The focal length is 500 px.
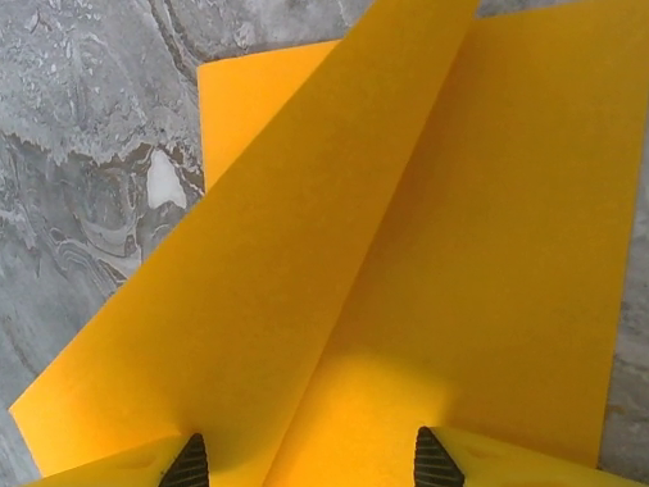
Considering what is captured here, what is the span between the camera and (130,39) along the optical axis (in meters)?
0.15

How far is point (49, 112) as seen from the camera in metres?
0.20

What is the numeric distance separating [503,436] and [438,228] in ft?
0.12

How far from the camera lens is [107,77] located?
16.1cm

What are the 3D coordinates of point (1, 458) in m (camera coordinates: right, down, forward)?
(-0.255, 0.169, 0.375)

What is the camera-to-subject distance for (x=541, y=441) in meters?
0.08

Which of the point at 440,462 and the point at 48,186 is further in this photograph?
the point at 48,186

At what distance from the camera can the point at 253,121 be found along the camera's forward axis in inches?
4.60

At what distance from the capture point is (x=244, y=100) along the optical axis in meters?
0.12

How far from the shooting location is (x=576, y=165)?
7.3 centimetres

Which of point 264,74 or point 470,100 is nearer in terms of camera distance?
point 470,100

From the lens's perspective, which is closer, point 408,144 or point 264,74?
point 408,144

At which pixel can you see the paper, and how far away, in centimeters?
(497, 239), 8.2 centimeters

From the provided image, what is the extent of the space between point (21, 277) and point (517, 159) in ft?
0.87

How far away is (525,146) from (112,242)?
0.486 ft

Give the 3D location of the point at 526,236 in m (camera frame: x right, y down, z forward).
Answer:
(0.031, -0.001, 0.079)

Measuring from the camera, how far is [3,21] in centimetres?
21.4

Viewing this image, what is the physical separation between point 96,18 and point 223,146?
7.5cm
